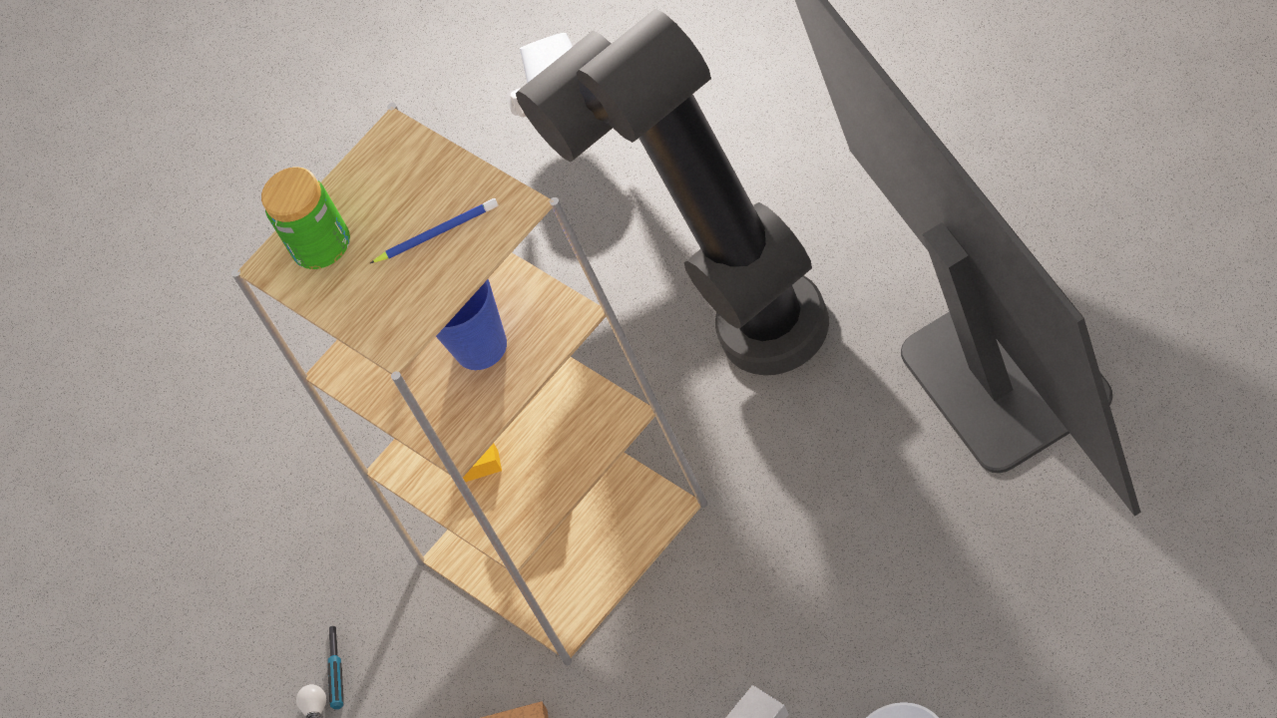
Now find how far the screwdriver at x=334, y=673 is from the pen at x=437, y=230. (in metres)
0.68
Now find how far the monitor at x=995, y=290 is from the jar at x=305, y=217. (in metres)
0.75
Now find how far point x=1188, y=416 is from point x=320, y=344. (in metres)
1.06
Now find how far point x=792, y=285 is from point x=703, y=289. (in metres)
0.13
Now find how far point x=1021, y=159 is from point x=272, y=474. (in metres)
0.96
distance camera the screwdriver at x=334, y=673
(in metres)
3.91
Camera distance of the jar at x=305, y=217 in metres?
3.40
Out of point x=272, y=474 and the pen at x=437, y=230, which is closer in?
pen at x=437, y=230
